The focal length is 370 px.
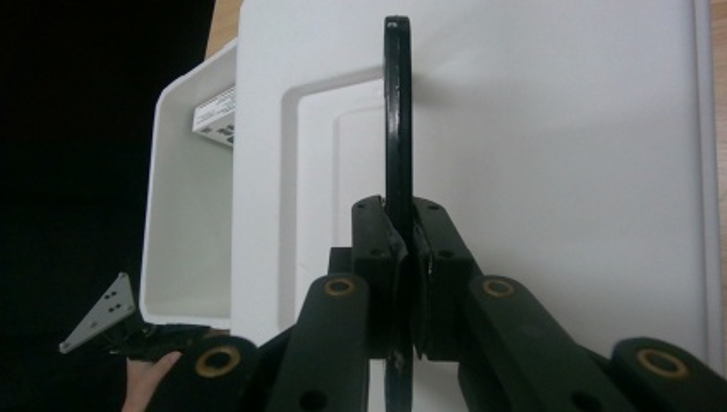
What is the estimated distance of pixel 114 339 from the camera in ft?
1.308

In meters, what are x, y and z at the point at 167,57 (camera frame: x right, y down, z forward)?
(-0.624, -0.472, 1.182)

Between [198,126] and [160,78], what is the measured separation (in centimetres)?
95.0

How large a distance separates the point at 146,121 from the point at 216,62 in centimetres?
98.4

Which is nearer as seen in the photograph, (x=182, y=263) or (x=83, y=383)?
(x=182, y=263)

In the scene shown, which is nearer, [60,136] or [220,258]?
[220,258]

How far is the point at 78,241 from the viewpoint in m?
1.055

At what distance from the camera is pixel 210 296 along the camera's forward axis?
1.311 feet

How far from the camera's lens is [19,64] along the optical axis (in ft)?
3.053

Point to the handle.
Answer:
[396, 103]

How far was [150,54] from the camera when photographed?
1.142 meters

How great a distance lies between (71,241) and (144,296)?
926 millimetres

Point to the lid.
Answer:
[549, 129]

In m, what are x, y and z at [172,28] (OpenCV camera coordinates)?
(-0.612, -0.569, 1.189)

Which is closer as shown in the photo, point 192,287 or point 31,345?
point 192,287

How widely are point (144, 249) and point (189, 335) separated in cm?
12.5

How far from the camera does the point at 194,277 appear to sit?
1.294ft

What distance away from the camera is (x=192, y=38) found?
1244mm

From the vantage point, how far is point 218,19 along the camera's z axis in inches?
23.87
